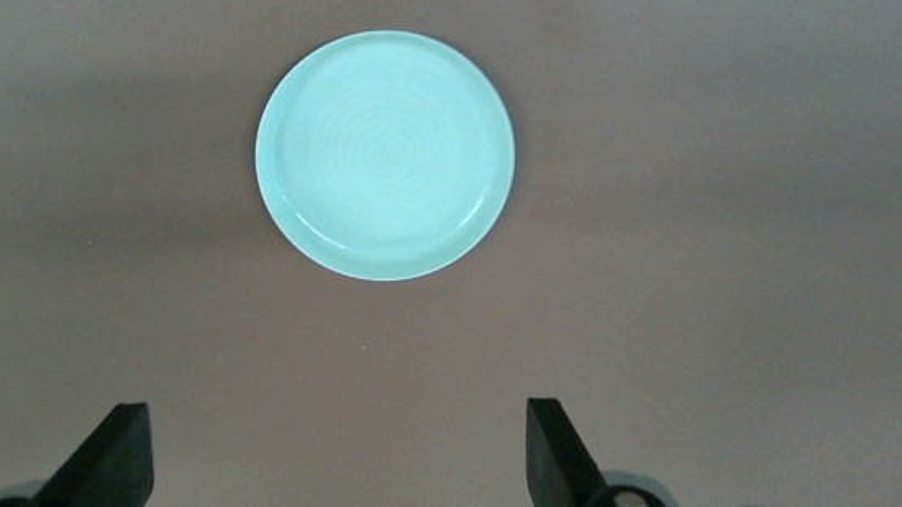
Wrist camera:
Estimate the plate's real width, not how big it looks in the image. I need it in mm. A rough figure will do. Reply in plain English.
Answer:
Something like 187 mm.
